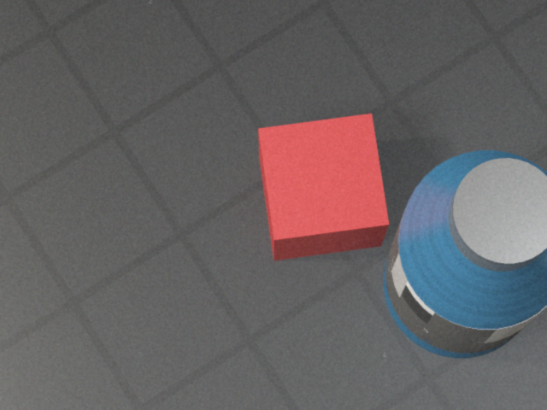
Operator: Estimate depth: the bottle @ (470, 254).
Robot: approx. 47.1 centimeters
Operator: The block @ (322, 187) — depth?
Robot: approx. 55.3 centimeters
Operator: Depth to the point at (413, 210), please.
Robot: approx. 50.1 centimeters
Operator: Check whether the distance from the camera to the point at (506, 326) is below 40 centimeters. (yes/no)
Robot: no
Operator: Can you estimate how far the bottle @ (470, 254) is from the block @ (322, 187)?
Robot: approx. 9.2 centimeters
